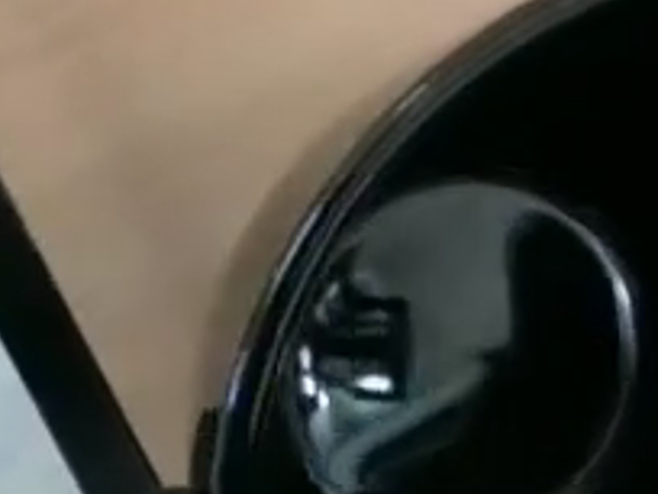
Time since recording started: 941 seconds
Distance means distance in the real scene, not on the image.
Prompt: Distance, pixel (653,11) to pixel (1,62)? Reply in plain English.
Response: Roughly 10.9cm in a straight line.

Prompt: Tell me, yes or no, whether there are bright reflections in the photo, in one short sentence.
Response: Yes, there are bright reflections in the photo.

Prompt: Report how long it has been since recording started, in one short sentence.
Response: It has been 941 seconds since recording started.

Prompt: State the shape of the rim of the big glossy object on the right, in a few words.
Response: Curved, seemingly round

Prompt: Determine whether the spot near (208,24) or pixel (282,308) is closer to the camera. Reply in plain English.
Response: Pixel (282,308) is closer.

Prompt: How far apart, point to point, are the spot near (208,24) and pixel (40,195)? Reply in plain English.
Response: Somewhere around 4.2cm.

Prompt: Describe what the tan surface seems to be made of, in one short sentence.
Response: It seems to be made of wood or a wood-like laminate.

